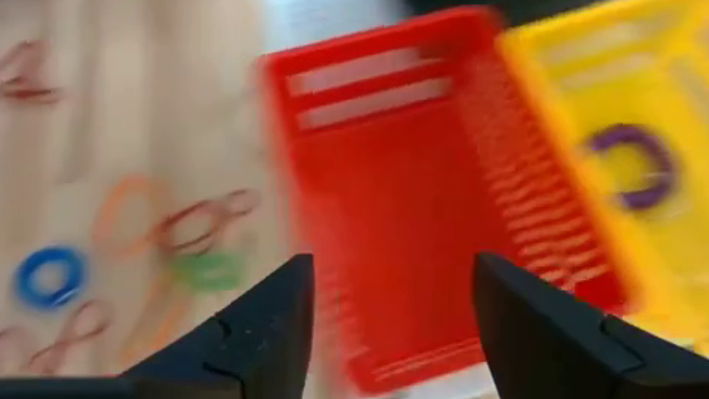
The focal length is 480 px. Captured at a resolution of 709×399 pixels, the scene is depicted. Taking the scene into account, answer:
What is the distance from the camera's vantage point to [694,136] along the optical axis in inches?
9.93

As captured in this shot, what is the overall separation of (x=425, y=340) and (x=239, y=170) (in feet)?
0.832

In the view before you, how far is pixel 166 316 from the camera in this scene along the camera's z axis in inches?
14.62

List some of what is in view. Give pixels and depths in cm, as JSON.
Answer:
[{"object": "red basket", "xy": [404, 231], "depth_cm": 24.4}]

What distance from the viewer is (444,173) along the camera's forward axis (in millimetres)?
255

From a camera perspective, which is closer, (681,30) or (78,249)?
(681,30)

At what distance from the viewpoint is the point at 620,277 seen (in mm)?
178

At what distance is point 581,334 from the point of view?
69 millimetres

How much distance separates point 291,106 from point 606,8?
15.7cm

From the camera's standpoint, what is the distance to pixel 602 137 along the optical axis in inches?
9.84

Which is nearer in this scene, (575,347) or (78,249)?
(575,347)

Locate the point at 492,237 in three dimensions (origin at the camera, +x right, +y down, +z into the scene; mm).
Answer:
(68, 19, 240)

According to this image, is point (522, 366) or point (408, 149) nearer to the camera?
point (522, 366)

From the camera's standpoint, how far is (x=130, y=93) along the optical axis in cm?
45.9

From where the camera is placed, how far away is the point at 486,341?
0.099 meters

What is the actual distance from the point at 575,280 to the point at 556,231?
22 mm

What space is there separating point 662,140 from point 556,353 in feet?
0.755

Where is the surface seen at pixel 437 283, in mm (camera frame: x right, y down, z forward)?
(40, 40, 234)
